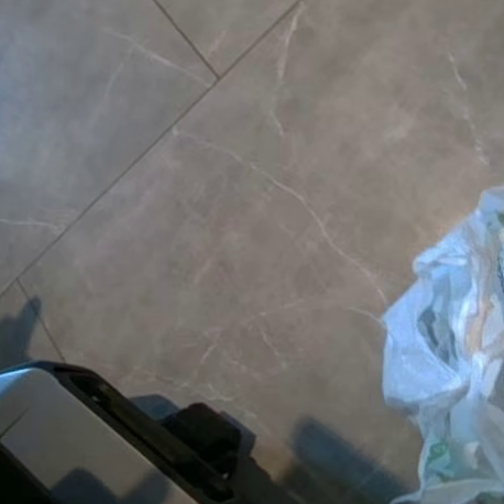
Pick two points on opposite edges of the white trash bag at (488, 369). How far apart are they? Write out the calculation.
Real size ≈ 24.1 cm
Edges: (480, 496), (500, 186)
Apparent size = √((500 - 480)² + (496 - 186)²) = 311 px
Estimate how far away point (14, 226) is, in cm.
110.4
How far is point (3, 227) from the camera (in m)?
1.115
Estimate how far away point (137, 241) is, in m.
0.994
